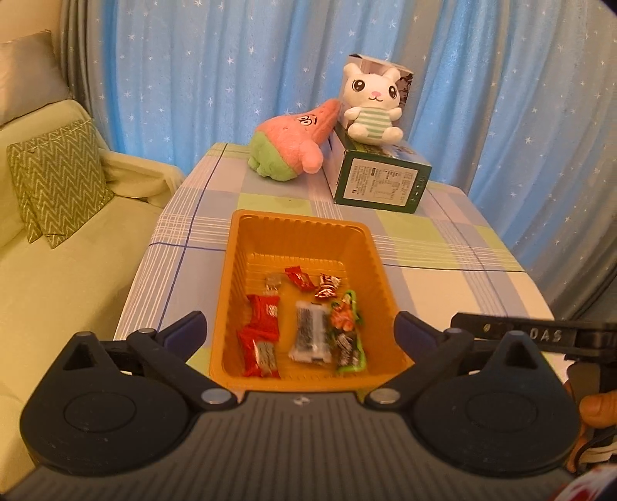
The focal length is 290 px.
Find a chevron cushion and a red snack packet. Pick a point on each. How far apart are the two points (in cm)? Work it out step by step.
Chevron cushion: at (63, 176), depth ≈ 74.7 cm
Red snack packet: at (296, 275), depth ≈ 41.3 cm
Difference across the image ≈ 89.2 cm
Depth difference = 74.7 - 41.3 = 33.4 cm
Distance = √(difference across the image² + depth difference²) = √(89.2² + 33.4²) = 95.2 cm
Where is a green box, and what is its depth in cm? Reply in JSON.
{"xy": [386, 176], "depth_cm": 58.0}
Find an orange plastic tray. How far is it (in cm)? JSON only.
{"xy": [266, 242], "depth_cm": 44.8}
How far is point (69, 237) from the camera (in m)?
0.81
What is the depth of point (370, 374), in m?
0.33
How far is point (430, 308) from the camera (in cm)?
43.3
